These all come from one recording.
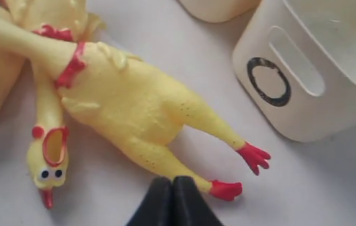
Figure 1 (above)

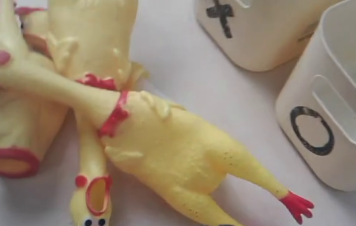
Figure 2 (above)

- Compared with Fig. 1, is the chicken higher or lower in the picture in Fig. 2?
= lower
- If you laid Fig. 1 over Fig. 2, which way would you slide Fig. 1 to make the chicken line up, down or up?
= down
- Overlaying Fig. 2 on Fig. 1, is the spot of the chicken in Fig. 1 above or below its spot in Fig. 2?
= above
